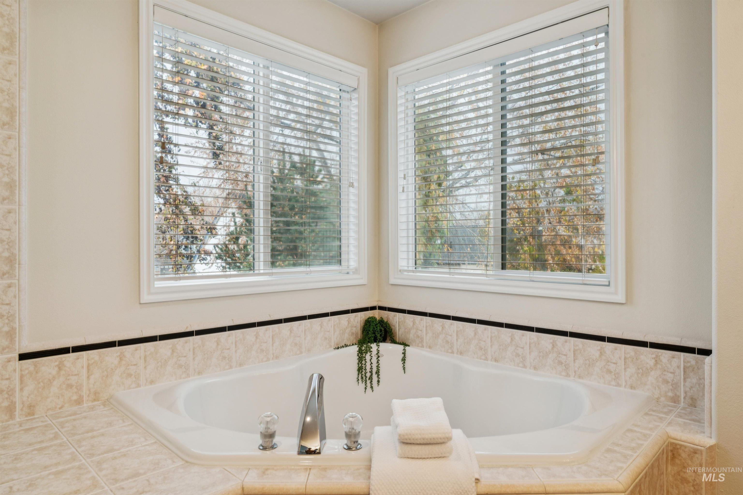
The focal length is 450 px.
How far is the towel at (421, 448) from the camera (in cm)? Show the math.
Endpoints: (391, 427), (452, 453)
Physical span ≈ 18.6 cm
Apparent span = sqrt((452 - 391)^2 + (453 - 427)^2) = 66 px
Distance from the camera = focal length * physical span / apparent span = 450 * 18.6 / 66 = 126.8 cm
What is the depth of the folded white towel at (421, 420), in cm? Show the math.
Endpoints: (392, 419), (448, 419)
Physical span ≈ 15.8 cm
Apparent span = 448 - 392 = 56 px
Distance from the camera = focal length * physical span / apparent span = 450 * 15.8 / 56 = 127.0 cm
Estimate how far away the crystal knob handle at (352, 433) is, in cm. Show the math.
Endpoints: (352, 412), (352, 450)
Physical span ≈ 11.0 cm
Apparent span = 450 - 412 = 38 px
Distance from the camera = focal length * physical span / apparent span = 450 * 11.0 / 38 = 130.3 cm
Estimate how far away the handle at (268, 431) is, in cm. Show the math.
Endpoints: (268, 412), (268, 450)
Physical span ≈ 11.1 cm
Apparent span = 450 - 412 = 38 px
Distance from the camera = focal length * physical span / apparent span = 450 * 11.1 / 38 = 131.4 cm
